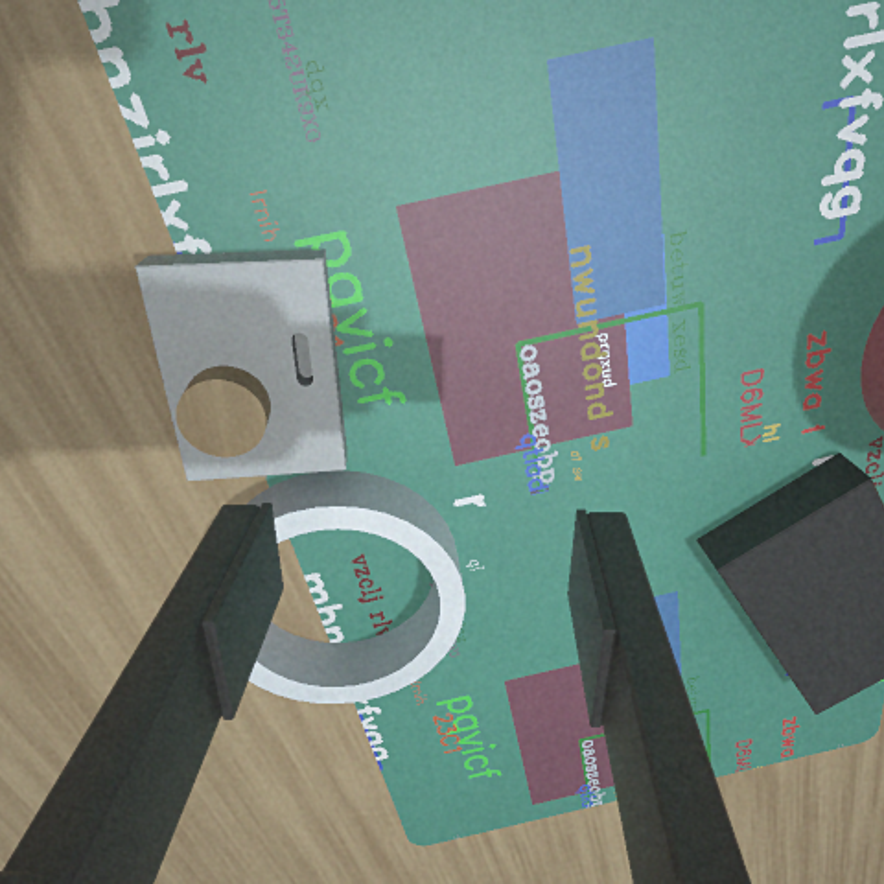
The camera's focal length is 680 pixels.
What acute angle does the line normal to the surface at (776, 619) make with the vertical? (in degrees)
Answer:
0
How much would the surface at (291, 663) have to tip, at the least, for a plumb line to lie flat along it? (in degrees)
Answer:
0
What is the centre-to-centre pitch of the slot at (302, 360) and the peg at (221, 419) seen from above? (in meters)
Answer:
0.03
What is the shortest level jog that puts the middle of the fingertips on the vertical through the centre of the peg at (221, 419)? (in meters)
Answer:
0.06
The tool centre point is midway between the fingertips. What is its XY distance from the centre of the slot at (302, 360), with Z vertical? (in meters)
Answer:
0.04
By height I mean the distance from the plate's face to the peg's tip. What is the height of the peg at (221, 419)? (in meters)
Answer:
0.01
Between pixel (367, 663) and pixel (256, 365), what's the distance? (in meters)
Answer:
0.13
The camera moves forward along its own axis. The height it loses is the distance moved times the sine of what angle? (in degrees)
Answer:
61
